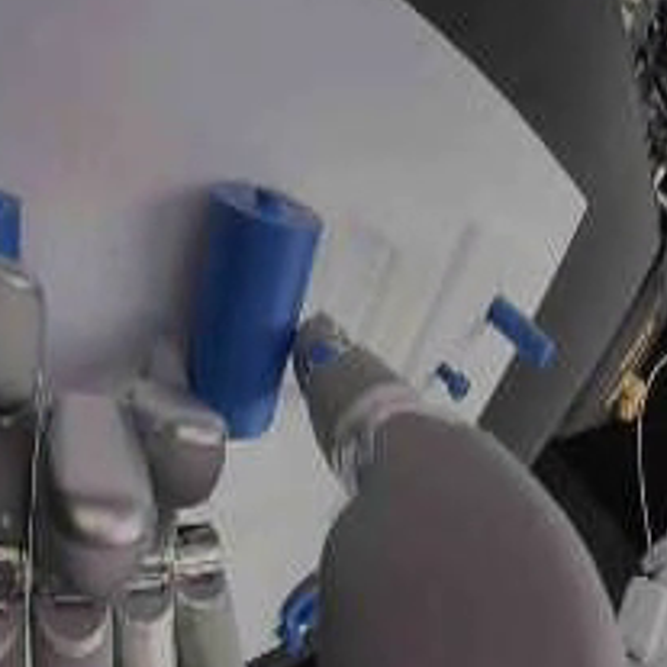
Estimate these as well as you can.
I'm wondering how far the surface at (130, 114) is from the blue cylinder @ (249, 307). Answer: 2.1 inches
From the camera's point of view, is the blue cylinder @ (249, 307) or the surface at (575, 149) farther away? Answer: The surface at (575, 149)
What is the distance between the camera and the surface at (130, 114)? Answer: 4.0 inches
Estimate the camera's range to the surface at (59, 272). Answer: 4.1 inches
What distance is the surface at (104, 127) from the camera at? Answer: 3.9 inches
Identify the one closer to the camera: the surface at (17, 130) or the surface at (404, 275). Answer: The surface at (17, 130)
Now find how far the surface at (104, 127) is from the surface at (59, 272). Answer: 1.3 inches
